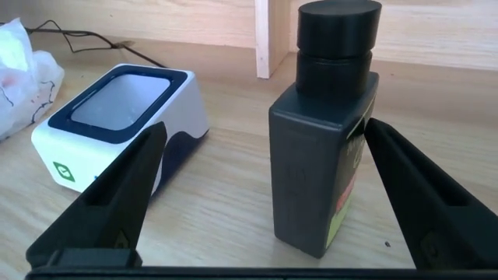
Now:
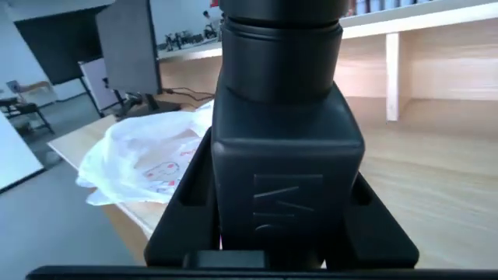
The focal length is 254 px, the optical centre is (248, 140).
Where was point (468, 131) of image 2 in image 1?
hidden
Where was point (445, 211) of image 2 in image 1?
hidden
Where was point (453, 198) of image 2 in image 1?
hidden
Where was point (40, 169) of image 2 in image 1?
out of view
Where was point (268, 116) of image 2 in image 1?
on the gripper
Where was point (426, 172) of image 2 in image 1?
hidden
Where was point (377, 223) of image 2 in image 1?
on the gripper
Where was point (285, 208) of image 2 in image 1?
moved
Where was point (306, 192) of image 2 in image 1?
on the gripper
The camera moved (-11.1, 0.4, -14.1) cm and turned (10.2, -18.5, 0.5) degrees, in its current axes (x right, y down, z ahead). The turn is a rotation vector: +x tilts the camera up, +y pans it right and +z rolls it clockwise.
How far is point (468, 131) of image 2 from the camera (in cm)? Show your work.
Match in image 1: hidden, so can't triangulate
Estimated depth: about 44.1 cm
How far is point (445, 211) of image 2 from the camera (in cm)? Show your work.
Match in image 1: hidden, so can't triangulate
Estimated depth: about 31.8 cm
